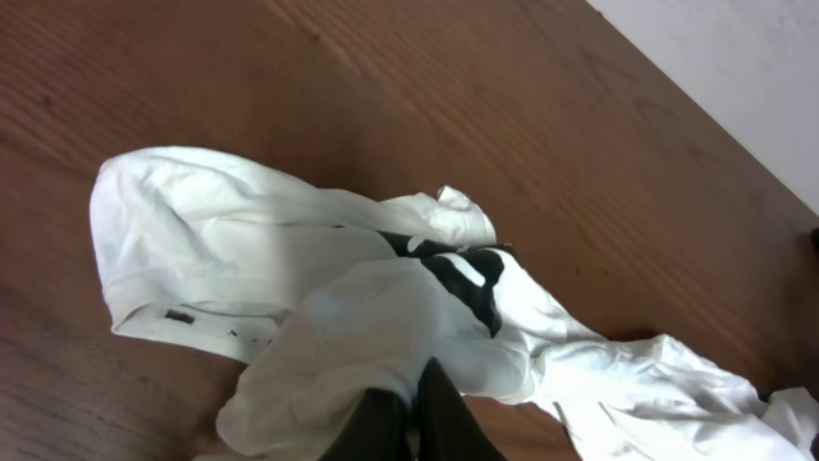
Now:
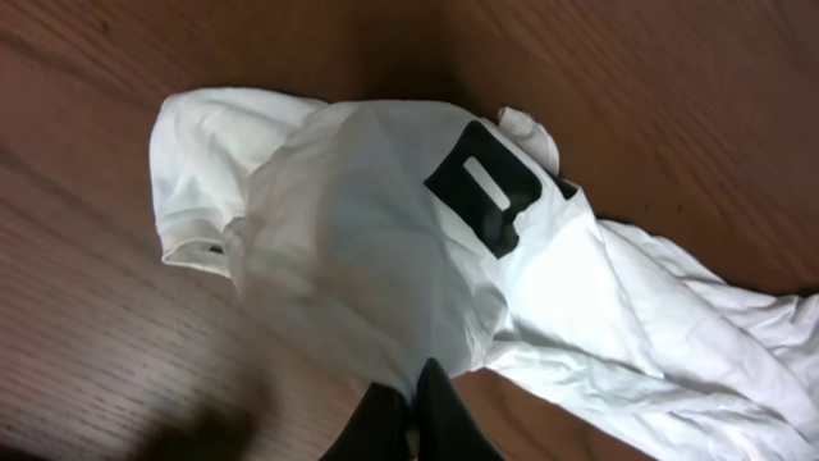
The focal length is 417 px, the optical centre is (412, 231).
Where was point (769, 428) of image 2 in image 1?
out of view
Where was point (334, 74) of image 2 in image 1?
[281, 152]
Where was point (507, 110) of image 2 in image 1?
[446, 189]
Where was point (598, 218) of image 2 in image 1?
[536, 283]
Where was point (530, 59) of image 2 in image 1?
[457, 145]
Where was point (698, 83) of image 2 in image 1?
[597, 168]
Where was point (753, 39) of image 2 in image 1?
[629, 136]
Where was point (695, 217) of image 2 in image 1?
[619, 280]
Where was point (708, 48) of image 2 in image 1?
[598, 141]
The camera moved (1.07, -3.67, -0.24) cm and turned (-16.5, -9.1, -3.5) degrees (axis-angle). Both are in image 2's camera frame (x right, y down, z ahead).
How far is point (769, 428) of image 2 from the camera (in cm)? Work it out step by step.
Same point in image 1: out of view, so can't triangulate
Estimated depth ~ 37.2 cm
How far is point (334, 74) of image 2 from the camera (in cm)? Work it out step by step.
Same point in image 1: (281, 152)
Lens distortion: small
Without the rotation = (281, 152) rotated by (16.5, 9.1, 3.5) degrees = (351, 15)
Disparity in y = 15 - 74 = -59 px
Pixels from centre = 15 - 231 = -216 px
Depth = (focal length * move down - pixels from centre * move ahead) / disparity = (417 * (-3.67) - (-216) * (-0.24)) / (-59) = (-1530.39 - 51.84) / (-59) = -1582.23 / (-59) = 26.8 cm
